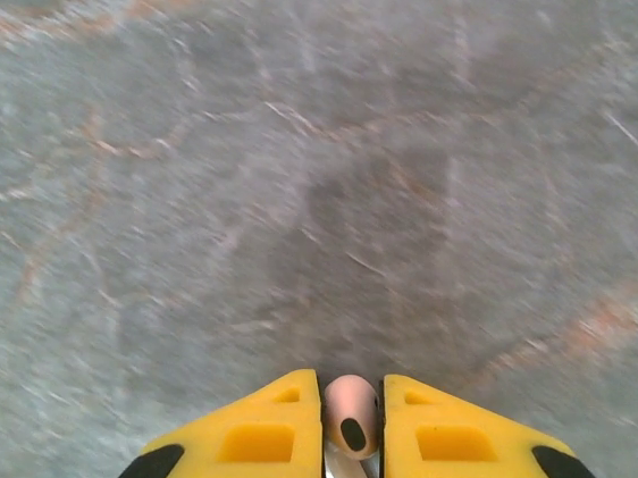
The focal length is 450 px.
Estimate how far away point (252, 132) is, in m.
0.093
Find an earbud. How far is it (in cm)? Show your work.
Pixel: (350, 397)
Edges: (351, 375), (351, 458)
Size in pixels = 458 - 375 = 83 px
Actual size: about 1.6 cm
Depth = focal length * actual size / size in pixels = 450 * 1.6 / 83 = 8.7 cm
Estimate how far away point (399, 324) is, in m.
0.095
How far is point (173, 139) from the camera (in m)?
0.094
